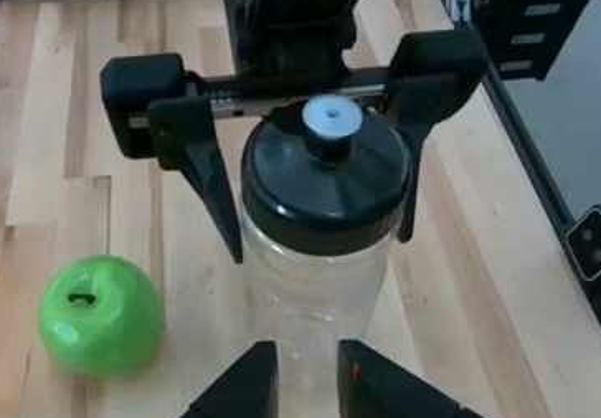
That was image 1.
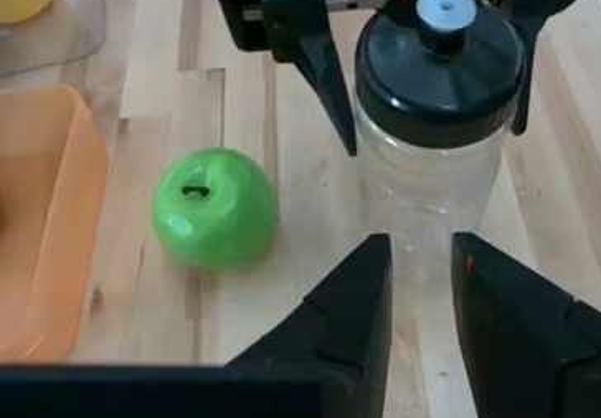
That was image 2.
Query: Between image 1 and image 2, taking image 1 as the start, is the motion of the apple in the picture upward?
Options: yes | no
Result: yes
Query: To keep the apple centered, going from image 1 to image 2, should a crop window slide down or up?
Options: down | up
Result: up
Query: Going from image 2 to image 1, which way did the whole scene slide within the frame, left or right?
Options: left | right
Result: left
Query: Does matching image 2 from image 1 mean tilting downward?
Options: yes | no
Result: yes
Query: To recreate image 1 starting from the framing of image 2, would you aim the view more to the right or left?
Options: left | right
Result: right
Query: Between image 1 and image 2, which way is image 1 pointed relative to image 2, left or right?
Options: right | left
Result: right
